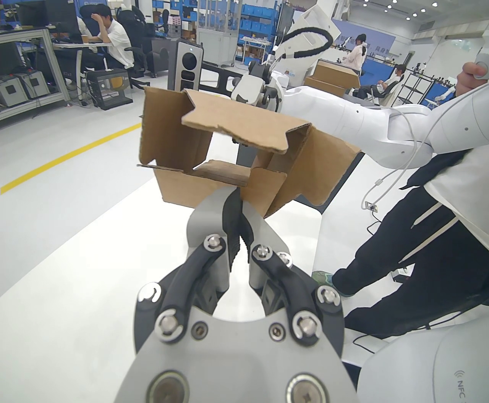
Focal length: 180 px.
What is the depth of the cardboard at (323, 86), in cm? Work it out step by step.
Physical span: about 21.4 cm
Edge pixels: (304, 80), (344, 93)
Apparent span = sqrt((344 - 304)^2 + (93 - 80)^2) = 42 px
Depth = focal length * physical span / apparent span = 180 * 21.4 / 42 = 91.7 cm
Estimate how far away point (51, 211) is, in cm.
123.2
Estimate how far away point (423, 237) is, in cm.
55.1
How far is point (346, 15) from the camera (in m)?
4.97
